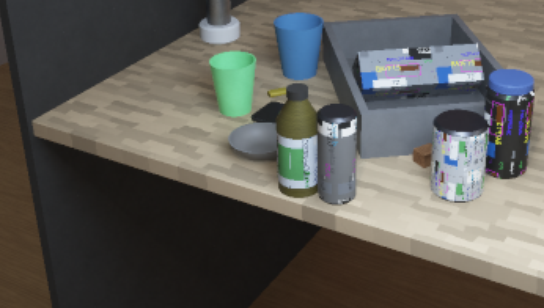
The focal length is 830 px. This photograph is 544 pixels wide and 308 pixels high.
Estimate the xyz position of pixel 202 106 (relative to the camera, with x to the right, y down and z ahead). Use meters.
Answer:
(-0.120, -0.083, 1.434)

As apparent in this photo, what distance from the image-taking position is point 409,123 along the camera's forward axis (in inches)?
48.84

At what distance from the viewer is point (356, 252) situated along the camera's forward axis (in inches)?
96.57

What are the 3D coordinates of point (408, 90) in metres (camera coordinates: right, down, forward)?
(0.225, -0.105, 1.371)

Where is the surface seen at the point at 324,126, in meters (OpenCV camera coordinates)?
(0.070, -0.037, 1.100)

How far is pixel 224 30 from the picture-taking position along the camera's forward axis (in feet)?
5.417

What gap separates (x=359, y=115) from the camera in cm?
124.4

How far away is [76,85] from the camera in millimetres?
1478

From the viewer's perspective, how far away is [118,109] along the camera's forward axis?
1.435 m

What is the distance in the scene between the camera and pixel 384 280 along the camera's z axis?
2339 millimetres

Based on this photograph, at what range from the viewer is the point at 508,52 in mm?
1587

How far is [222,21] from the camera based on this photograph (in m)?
1.659
